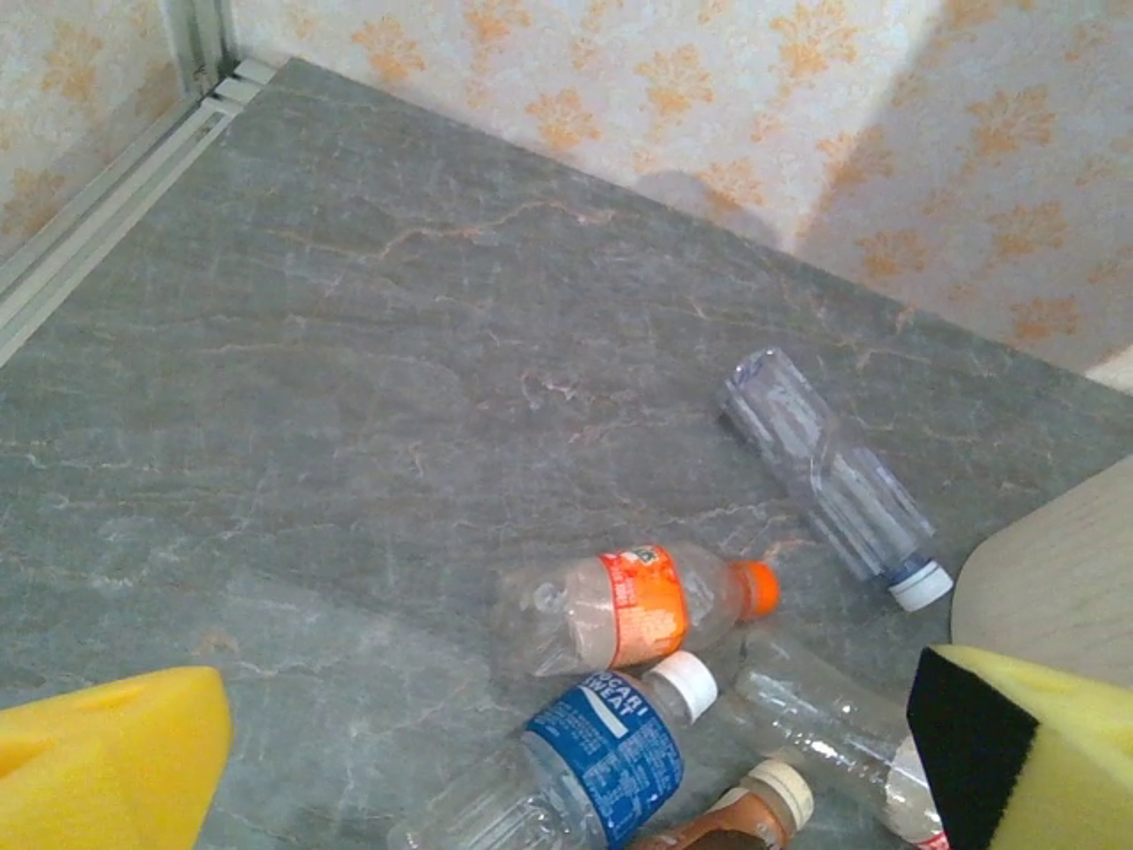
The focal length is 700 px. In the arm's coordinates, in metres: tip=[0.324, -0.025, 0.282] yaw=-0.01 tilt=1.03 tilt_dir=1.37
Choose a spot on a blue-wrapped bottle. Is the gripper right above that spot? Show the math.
Blue-wrapped bottle: at (593, 762)
Where the gripper would land: (400, 804)
Gap right in the picture ~ 0.073 m
Gap up in the picture ~ 0.014 m
Picture right, in the arm's axes = (cos(yaw), sin(yaw)) = (cos(-0.01), sin(-0.01)) = (1.000, -0.010)
Picture up, in the arm's axes = (-sin(yaw), cos(yaw)) = (0.010, 1.000)
Move = gap right * picture right + gap up * picture up = 0.073 * (1.000, -0.010) + 0.014 * (0.010, 1.000) = (0.073, 0.013) m
Target = tip + move = (0.324, -0.025) + (0.073, 0.013) = (0.397, -0.012) m
Distance to move = sqrt(0.073**2 + 0.013**2) = 0.074 m
Lined up (within 0.02 m)? 0.074 >= 0.02, so no
